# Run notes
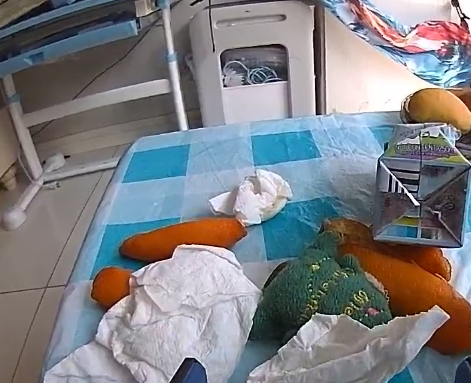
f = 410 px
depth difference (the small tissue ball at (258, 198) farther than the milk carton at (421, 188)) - 9 centimetres.
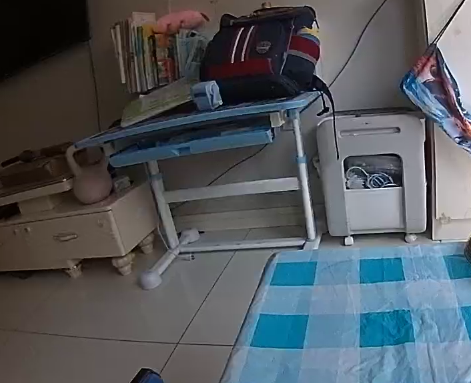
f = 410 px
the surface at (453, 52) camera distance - 110 centimetres.
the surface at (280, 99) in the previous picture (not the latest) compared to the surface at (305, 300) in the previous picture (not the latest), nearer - The surface at (305, 300) in the previous picture (not the latest).
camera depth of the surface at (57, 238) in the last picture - 166 centimetres.
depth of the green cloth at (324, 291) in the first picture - 17 centimetres.
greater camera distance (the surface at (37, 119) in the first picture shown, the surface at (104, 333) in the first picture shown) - The surface at (37, 119) in the first picture shown.
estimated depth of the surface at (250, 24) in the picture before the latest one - 112 centimetres.
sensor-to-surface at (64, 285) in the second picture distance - 168 centimetres.
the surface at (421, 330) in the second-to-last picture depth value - 13 centimetres.
